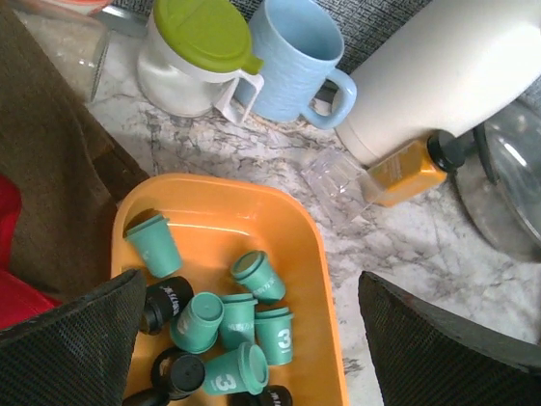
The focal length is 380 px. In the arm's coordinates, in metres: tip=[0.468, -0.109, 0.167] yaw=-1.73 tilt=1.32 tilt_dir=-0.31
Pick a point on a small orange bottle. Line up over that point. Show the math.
Small orange bottle: pixel (398, 175)
Spot straight below the gripper: (151, 324)
Gap right in the picture ≈ 0.246 m
Gap up in the picture ≈ 0.175 m
Picture right, in the arm's axes = (cos(yaw), sin(yaw)) = (cos(-1.73), sin(-1.73)) = (-0.159, -0.987)
Picture up, in the arm's axes = (-sin(yaw), cos(yaw)) = (0.987, -0.159)
Move = gap right × picture right + gap up × picture up = 0.246 × (-0.159, -0.987) + 0.175 × (0.987, -0.159) = (0.134, -0.271) m
New position = tip + move = (0.468, -0.109) + (0.134, -0.271) = (0.602, -0.380) m
Distance to move = √(0.134² + (-0.271)²) = 0.302 m
Lined up to begin with (within 0.02 m)? 0.302 ≥ 0.02, so no
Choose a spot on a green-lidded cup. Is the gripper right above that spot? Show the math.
Green-lidded cup: pixel (199, 48)
Spot straight below the gripper: (151, 324)
Gap right in the picture ≈ 0.002 m
Gap up in the picture ≈ 0.205 m
Picture right, in the arm's axes = (cos(yaw), sin(yaw)) = (cos(-1.73), sin(-1.73)) = (-0.159, -0.987)
Picture up, in the arm's axes = (-sin(yaw), cos(yaw)) = (0.987, -0.159)
Move = gap right × picture right + gap up × picture up = 0.002 × (-0.159, -0.987) + 0.205 × (0.987, -0.159) = (0.202, -0.035) m
New position = tip + move = (0.468, -0.109) + (0.202, -0.035) = (0.670, -0.144) m
Distance to move = √(0.202² + (-0.035)²) = 0.205 m
Lined up (within 0.02 m)? 0.205 ≥ 0.02, so no
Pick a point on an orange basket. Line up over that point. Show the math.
Orange basket: pixel (320, 289)
Spot straight below the gripper: (151, 324)
Gap right in the picture ≈ 0.122 m
Gap up in the picture ≈ 0.033 m
Picture right, in the arm's axes = (cos(yaw), sin(yaw)) = (cos(-1.73), sin(-1.73)) = (-0.159, -0.987)
Picture up, in the arm's axes = (-sin(yaw), cos(yaw)) = (0.987, -0.159)
Move = gap right × picture right + gap up × picture up = 0.122 × (-0.159, -0.987) + 0.033 × (0.987, -0.159) = (0.013, -0.126) m
New position = tip + move = (0.468, -0.109) + (0.013, -0.126) = (0.481, -0.235) m
Distance to move = √(0.013² + (-0.126)²) = 0.127 m
Lined up to begin with (within 0.02 m)? 0.127 ≥ 0.02, so no
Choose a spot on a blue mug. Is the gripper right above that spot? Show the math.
Blue mug: pixel (293, 58)
Spot straight below the gripper: (151, 324)
Gap right in the picture ≈ 0.089 m
Gap up in the picture ≈ 0.235 m
Picture right, in the arm's axes = (cos(yaw), sin(yaw)) = (cos(-1.73), sin(-1.73)) = (-0.159, -0.987)
Picture up, in the arm's axes = (-sin(yaw), cos(yaw)) = (0.987, -0.159)
Move = gap right × picture right + gap up × picture up = 0.089 × (-0.159, -0.987) + 0.235 × (0.987, -0.159) = (0.218, -0.125) m
New position = tip + move = (0.468, -0.109) + (0.218, -0.125) = (0.686, -0.234) m
Distance to move = √(0.218² + (-0.125)²) = 0.251 m
Lined up (within 0.02 m)? 0.251 ≥ 0.02, so no
